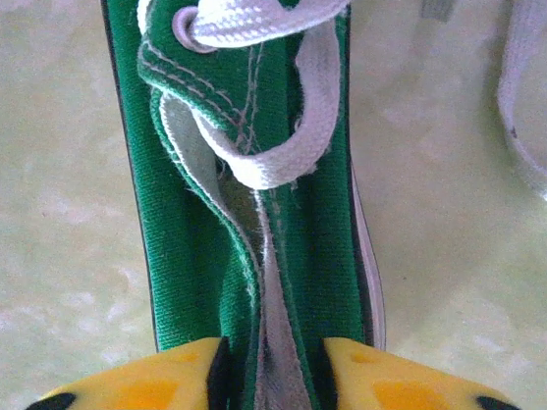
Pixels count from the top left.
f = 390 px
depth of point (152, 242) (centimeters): 10
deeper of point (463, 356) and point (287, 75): point (463, 356)
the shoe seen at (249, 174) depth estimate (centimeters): 7
